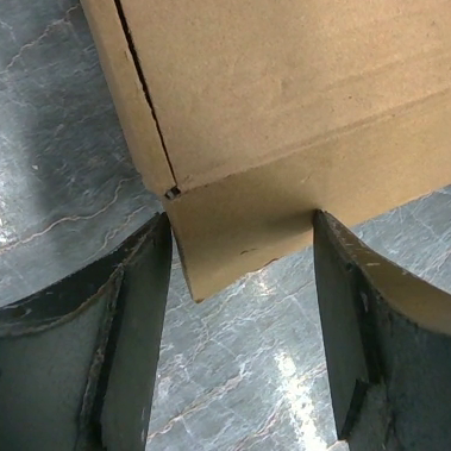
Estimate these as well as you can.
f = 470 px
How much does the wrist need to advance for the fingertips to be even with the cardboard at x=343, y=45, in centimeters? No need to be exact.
2 cm
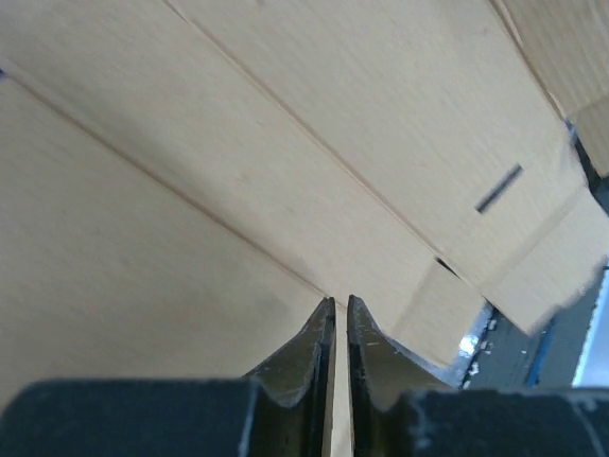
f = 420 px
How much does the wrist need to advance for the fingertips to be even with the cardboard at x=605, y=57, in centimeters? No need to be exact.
12 cm
